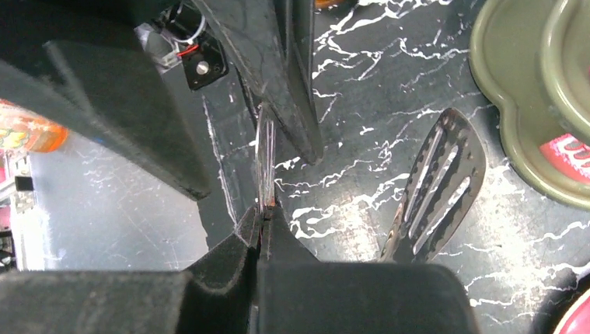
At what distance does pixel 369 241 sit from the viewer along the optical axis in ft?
1.283

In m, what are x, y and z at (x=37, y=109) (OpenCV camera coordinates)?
(-0.078, -0.017, 0.098)

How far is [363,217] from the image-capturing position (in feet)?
1.298

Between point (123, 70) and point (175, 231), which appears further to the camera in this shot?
point (175, 231)

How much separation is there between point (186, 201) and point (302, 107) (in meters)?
0.427

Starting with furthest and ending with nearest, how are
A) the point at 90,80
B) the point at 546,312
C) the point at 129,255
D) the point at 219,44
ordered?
1. the point at 129,255
2. the point at 219,44
3. the point at 546,312
4. the point at 90,80

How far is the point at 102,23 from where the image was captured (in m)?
0.121

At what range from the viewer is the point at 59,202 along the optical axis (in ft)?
2.008

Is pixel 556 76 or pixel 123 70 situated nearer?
pixel 123 70

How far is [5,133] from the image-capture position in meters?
0.535

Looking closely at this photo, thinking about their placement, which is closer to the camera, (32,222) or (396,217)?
(396,217)

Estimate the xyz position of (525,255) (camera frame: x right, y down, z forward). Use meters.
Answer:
(0.225, 0.087, 0.334)

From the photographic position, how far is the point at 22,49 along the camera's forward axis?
8.8 cm

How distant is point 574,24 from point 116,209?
23.71 inches

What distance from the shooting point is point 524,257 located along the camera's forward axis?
334 mm

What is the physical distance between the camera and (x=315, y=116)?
11.7 centimetres

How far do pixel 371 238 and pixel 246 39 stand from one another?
1.120 ft

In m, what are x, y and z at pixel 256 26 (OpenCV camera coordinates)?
(-0.010, -0.035, 0.083)

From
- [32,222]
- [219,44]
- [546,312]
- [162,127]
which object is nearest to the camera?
[162,127]

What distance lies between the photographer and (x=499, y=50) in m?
0.346

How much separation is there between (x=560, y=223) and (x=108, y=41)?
0.394 metres

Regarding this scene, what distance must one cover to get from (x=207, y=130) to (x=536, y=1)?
1.334 ft

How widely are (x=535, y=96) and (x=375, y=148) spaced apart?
0.522 feet
